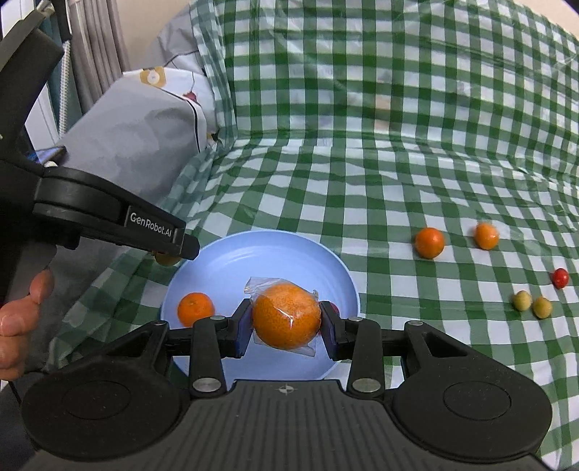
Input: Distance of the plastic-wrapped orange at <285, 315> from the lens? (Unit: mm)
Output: 118 millimetres.
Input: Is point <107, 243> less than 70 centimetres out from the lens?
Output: Yes.
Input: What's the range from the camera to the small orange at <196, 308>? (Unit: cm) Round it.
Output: 24 centimetres.
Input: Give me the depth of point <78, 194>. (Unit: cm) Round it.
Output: 7 centimetres.
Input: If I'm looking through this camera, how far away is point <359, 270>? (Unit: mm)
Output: 305 millimetres.
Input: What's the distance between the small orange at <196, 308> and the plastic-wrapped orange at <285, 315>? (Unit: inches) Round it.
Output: 6 inches.
